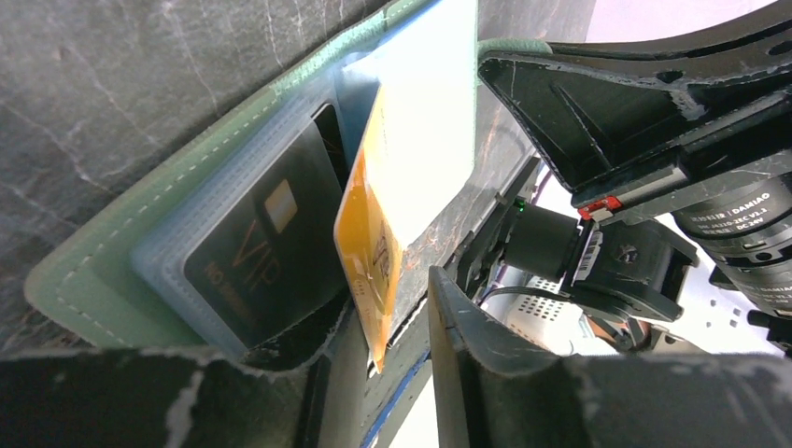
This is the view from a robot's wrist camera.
I need to move sideways to line up with the orange card @ x=369, y=253, and the move is 0.3in to the left.
